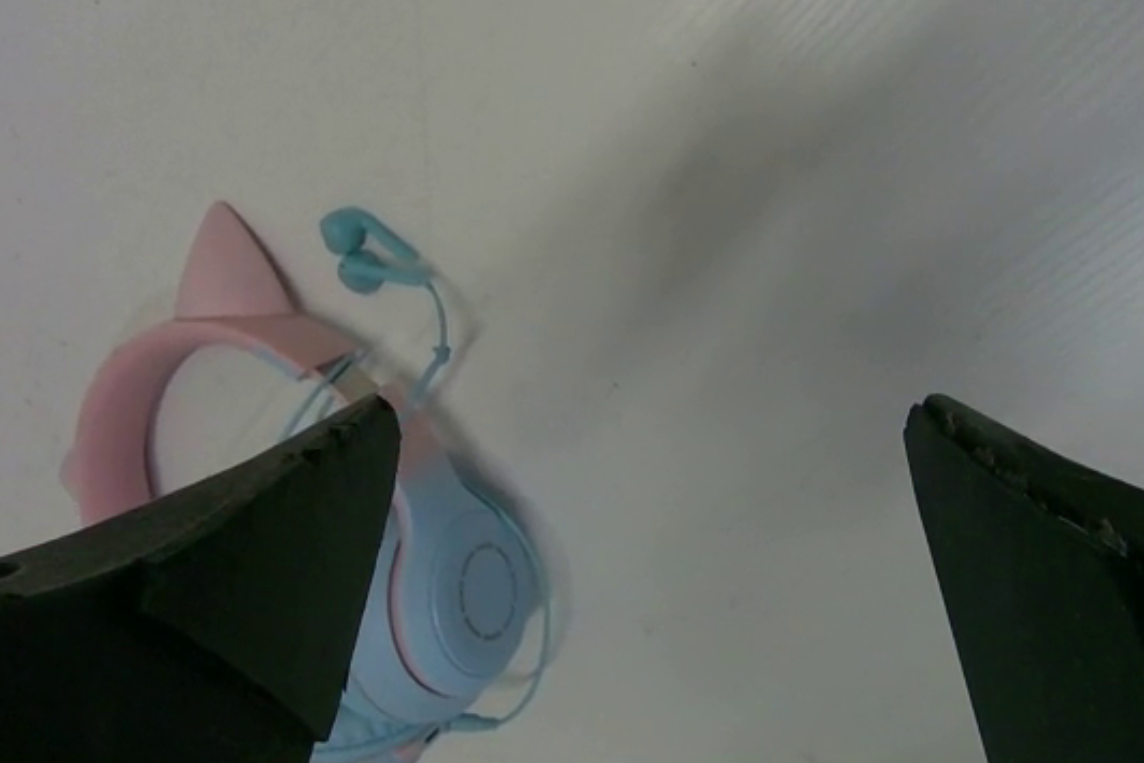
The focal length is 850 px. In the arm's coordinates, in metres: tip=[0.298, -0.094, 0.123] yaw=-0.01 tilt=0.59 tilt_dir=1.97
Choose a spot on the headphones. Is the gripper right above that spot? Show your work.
Headphones: at (459, 585)
Spot straight below the gripper: (763, 226)
Error right in the image ≈ -0.095 m
Error up in the image ≈ -0.121 m
Image right, in the arm's axes = (cos(yaw), sin(yaw)) = (cos(-0.01), sin(-0.01)) = (1.000, -0.010)
Image up, in the arm's axes = (-sin(yaw), cos(yaw)) = (0.010, 1.000)
Move = error right × image right + error up × image up = -0.095 × (1.000, -0.010) + (-0.121) × (0.010, 1.000) = (-0.096, -0.120) m
Goal = tip + move = (0.298, -0.094) + (-0.096, -0.120) = (0.202, -0.214) m
Distance to move = √((-0.096)² + (-0.120)²) = 0.154 m
Lined up (within 0.02 m)? 0.154 ≥ 0.02, so no
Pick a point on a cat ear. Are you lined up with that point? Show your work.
Cat ear: at (229, 274)
Spot straight below the gripper: (763, 226)
Error right in the image ≈ -0.209 m
Error up in the image ≈ -0.029 m
Image right, in the arm's axes = (cos(yaw), sin(yaw)) = (cos(-0.01), sin(-0.01)) = (1.000, -0.010)
Image up, in the arm's axes = (-sin(yaw), cos(yaw)) = (0.010, 1.000)
Move = error right × image right + error up × image up = -0.209 × (1.000, -0.010) + (-0.029) × (0.010, 1.000) = (-0.209, -0.027) m
Goal = tip + move = (0.298, -0.094) + (-0.209, -0.027) = (0.089, -0.121) m
Distance to move = √((-0.209)² + (-0.027)²) = 0.211 m
Lined up (within 0.02 m)? 0.211 ≥ 0.02, so no
